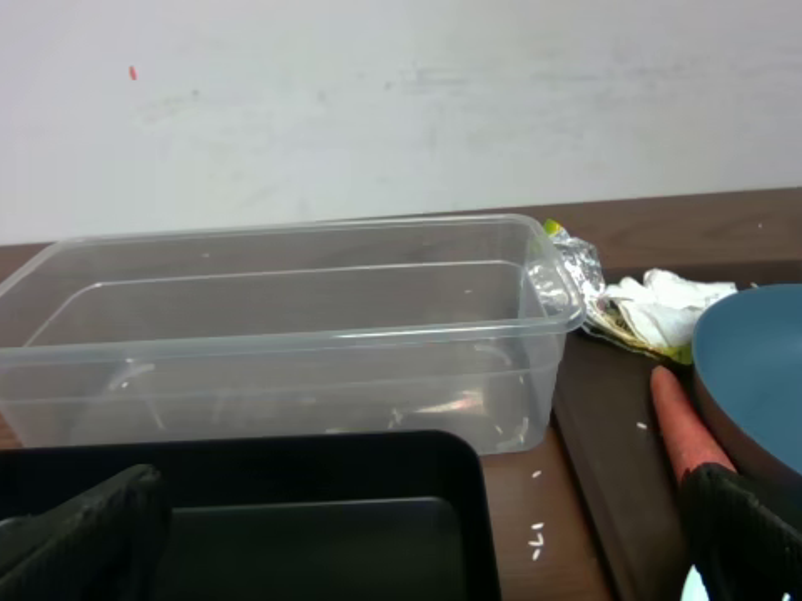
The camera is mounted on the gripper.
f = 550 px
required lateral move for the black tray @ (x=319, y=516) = left
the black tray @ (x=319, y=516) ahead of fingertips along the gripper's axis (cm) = 13
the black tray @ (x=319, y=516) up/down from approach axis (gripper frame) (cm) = down 15
